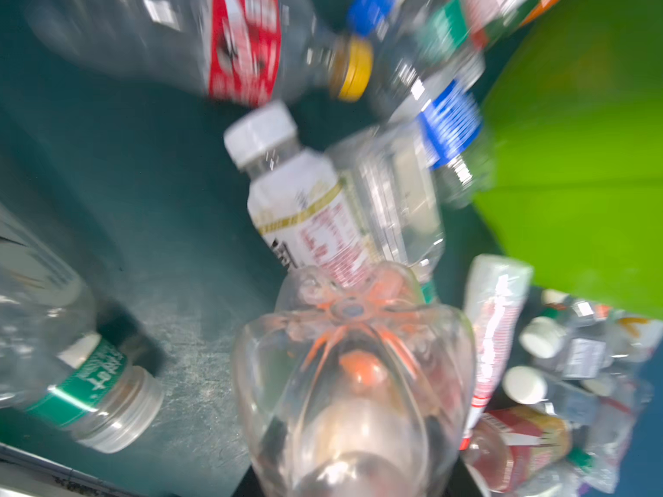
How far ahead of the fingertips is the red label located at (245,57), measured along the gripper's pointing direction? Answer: About 4.1 in.
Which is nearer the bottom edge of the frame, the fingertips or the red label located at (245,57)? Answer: The fingertips.
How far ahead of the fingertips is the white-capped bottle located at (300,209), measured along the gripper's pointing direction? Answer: About 3.7 in.
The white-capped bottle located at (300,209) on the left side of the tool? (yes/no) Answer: Yes.
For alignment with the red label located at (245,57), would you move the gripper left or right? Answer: Left.
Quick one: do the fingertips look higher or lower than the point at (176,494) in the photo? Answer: Higher.
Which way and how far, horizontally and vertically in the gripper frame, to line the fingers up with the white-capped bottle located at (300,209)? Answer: Left 1.0 in and up 1.5 in.
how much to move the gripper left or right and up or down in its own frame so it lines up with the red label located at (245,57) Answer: Left 1.9 in and up 4.2 in.
